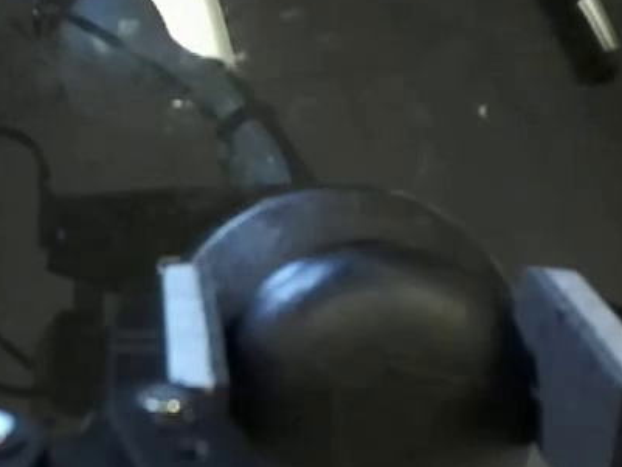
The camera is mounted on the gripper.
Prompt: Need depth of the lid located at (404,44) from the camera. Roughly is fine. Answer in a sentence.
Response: Measured from the camera, the lid located at (404,44) is 21 centimetres away.

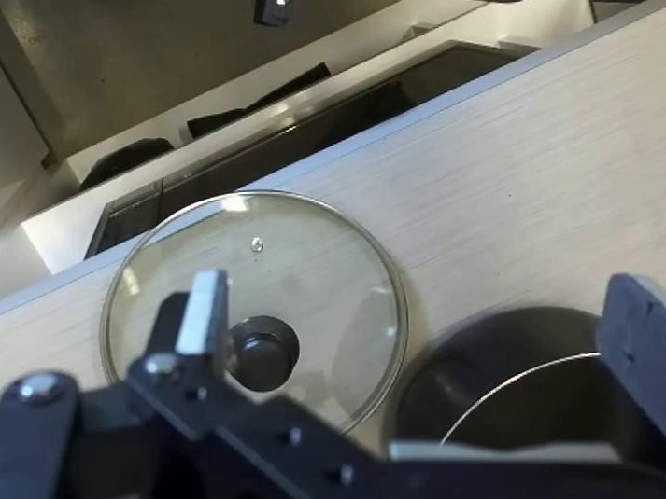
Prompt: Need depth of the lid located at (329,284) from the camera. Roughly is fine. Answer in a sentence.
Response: Measured from the camera, the lid located at (329,284) is 56 centimetres away.

